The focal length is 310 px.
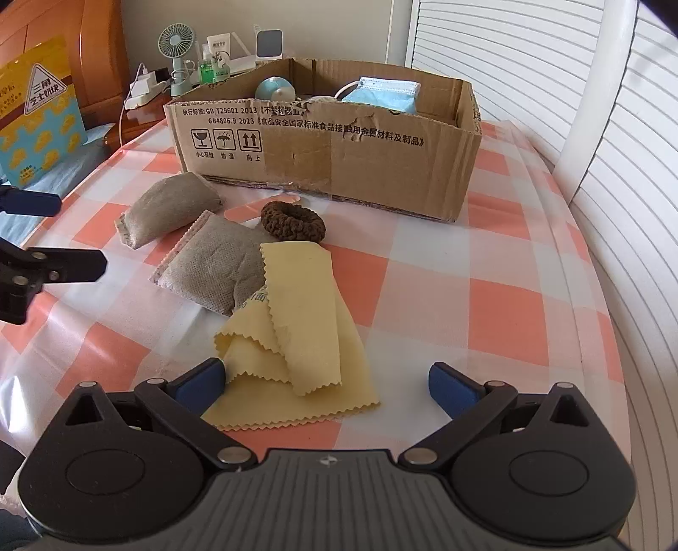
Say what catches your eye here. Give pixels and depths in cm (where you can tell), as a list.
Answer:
- yellow bag (38, 115)
- folded yellow cloth (297, 322): 15.1 cm
- brown scrunchie (293, 221): 19.0 cm

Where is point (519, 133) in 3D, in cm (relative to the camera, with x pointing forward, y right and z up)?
(39.7, 30.9, 25.5)

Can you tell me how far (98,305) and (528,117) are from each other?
0.611 metres

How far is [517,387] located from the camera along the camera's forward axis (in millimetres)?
145

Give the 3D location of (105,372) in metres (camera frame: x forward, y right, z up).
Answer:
(0.146, -0.130, -0.047)

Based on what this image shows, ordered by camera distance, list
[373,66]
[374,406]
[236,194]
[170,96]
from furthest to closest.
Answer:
[170,96] > [373,66] > [236,194] > [374,406]

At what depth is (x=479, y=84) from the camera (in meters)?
0.495

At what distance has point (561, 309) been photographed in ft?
0.581

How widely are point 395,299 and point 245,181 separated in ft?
0.536

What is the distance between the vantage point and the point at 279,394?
0.144 metres

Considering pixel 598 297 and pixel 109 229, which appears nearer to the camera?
pixel 598 297

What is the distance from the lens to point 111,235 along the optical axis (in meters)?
0.223

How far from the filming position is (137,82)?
1.921 ft

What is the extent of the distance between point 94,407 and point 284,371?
0.091 meters

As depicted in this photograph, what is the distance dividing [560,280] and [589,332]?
0.048 metres

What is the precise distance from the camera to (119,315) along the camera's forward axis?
0.173 m

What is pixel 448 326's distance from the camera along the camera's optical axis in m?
0.173

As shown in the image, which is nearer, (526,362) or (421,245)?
(526,362)
